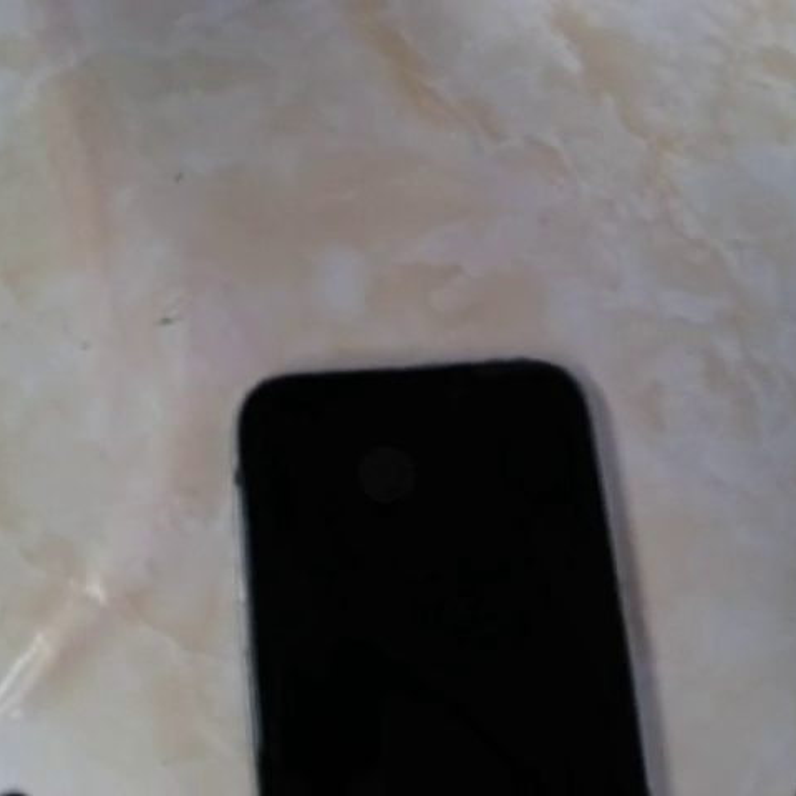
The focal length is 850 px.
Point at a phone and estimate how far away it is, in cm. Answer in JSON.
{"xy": [441, 645], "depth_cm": 15.3}
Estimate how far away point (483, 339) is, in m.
0.181
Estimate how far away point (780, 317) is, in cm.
19.2
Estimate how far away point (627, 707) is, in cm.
15.4
